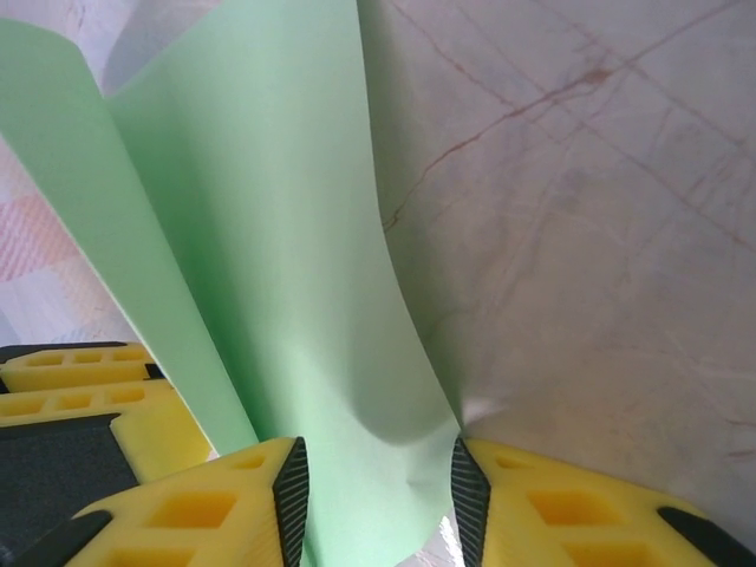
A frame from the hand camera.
<question>How far apart are the fingertips and the green paper at (242, 124)? Round it. Say it as you would aloud.</question>
<answer>Seven centimetres</answer>
